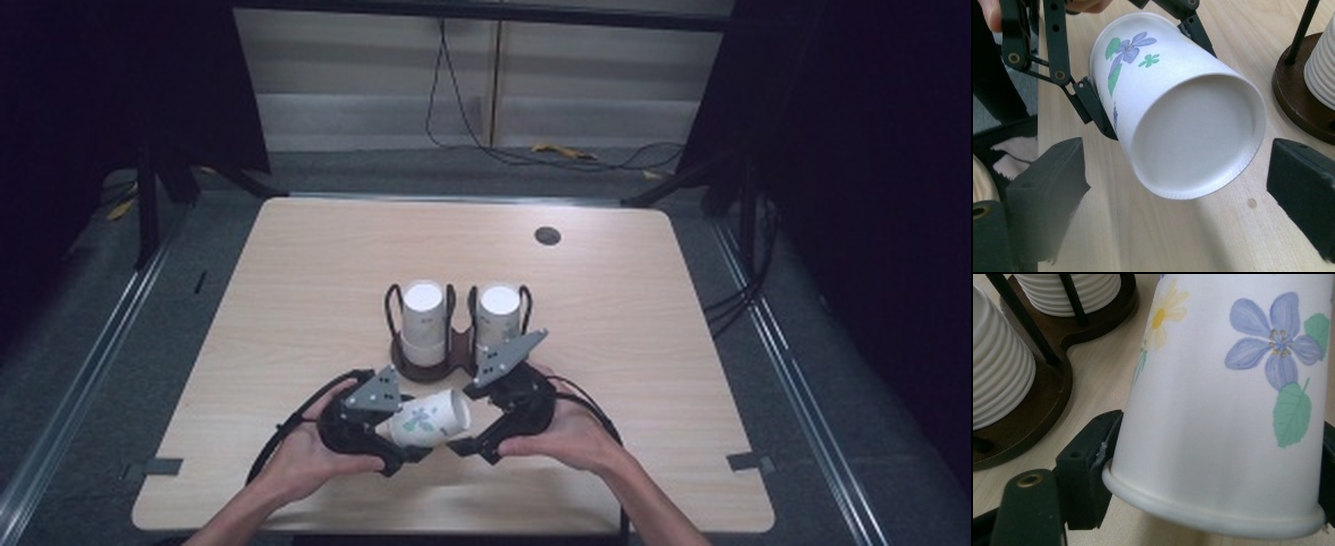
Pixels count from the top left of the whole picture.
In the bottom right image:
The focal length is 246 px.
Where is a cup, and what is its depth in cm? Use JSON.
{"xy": [1223, 387], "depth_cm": 4.8}
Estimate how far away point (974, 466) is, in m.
0.14
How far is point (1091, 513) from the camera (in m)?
0.06
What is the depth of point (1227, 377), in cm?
4.9
